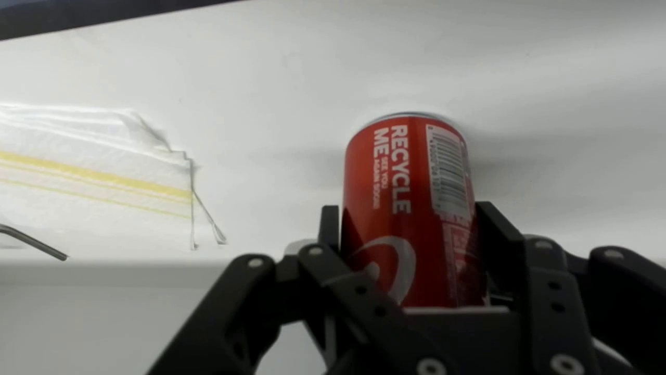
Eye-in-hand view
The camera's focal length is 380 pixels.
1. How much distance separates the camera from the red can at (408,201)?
approx. 13.9 centimeters
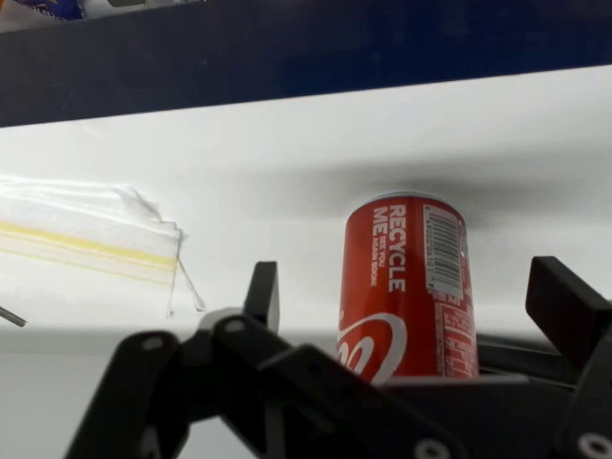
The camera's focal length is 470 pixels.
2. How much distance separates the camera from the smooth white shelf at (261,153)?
approx. 19.4 centimeters
